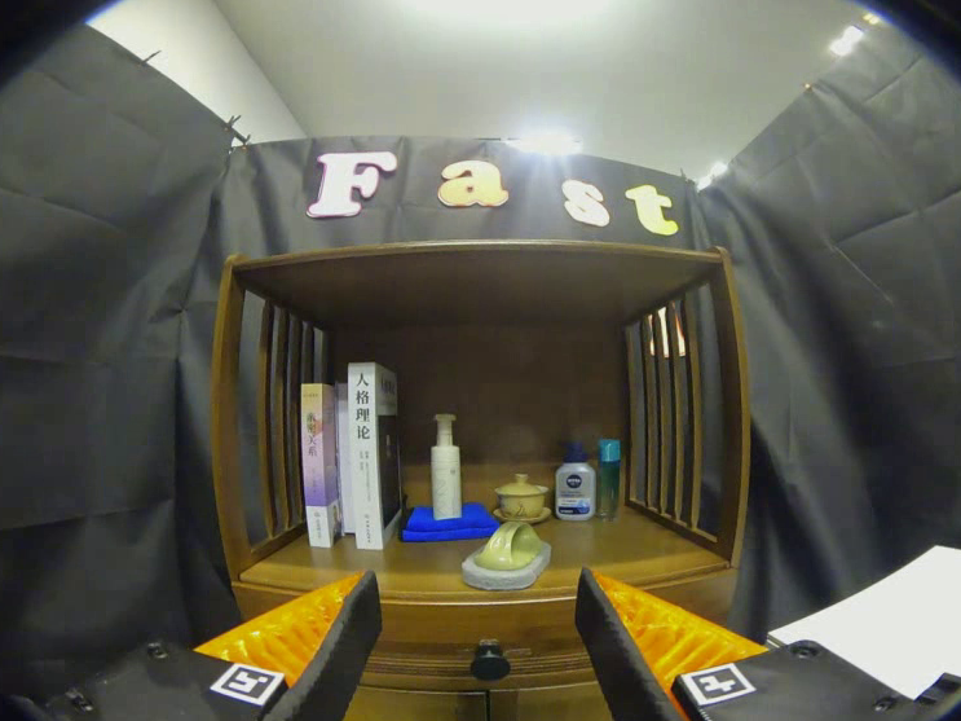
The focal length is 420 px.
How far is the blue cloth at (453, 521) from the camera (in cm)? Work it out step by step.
Physical span ≈ 12.5 cm
Edge pixels: (404, 525), (494, 519)
Span in pixels = √((494 - 404)² + (525 - 519)²) = 90 px
Depth = focal length × physical span / span in pixels = 420 × 12.5 / 90 = 58.3 cm
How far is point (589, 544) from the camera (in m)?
0.511
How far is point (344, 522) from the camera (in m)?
0.547
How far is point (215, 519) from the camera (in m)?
0.811
